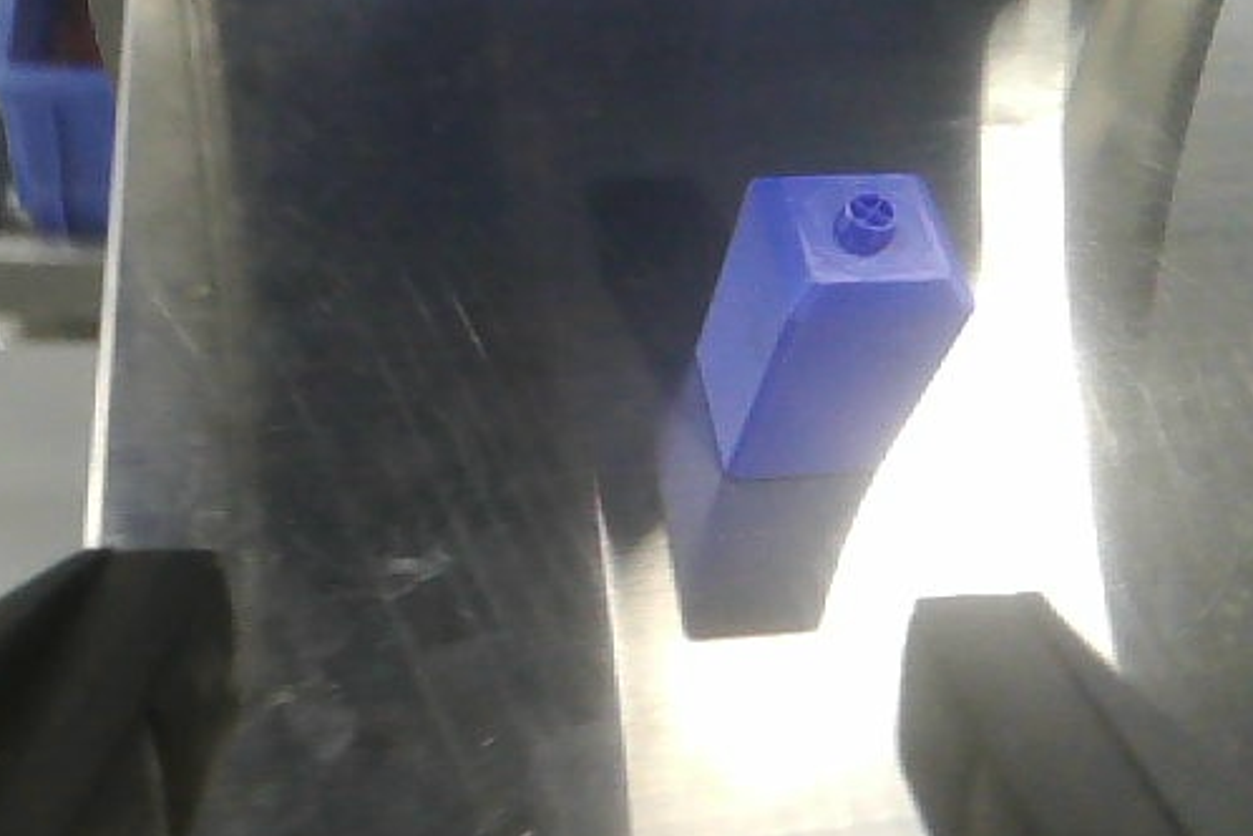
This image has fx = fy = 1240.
For the longest reach from an image edge to the plain blue plastic block located at 839,310, should the arm enter from the left or right edge?
Left.
Would the blue bin located at 61,195 appear on the right or left if this photo were shown mirrored?
Right.
If one sentence says the plain blue plastic block located at 839,310 is not left of centre and another says the plain blue plastic block located at 839,310 is not right of centre, which sentence is wrong, the second or the first?
The second.
